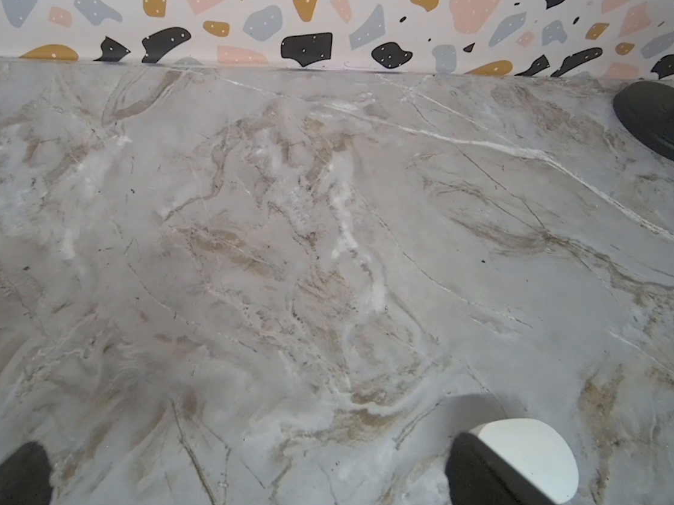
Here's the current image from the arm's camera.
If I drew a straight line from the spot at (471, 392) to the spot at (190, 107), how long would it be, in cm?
30.2 centimeters.
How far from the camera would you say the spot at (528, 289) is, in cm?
35.5 centimeters.
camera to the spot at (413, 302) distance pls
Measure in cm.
31.3 centimeters.
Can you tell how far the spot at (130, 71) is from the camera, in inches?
13.3 inches.
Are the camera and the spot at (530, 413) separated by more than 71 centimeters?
Nope.
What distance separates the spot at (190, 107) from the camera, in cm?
33.9 centimeters.
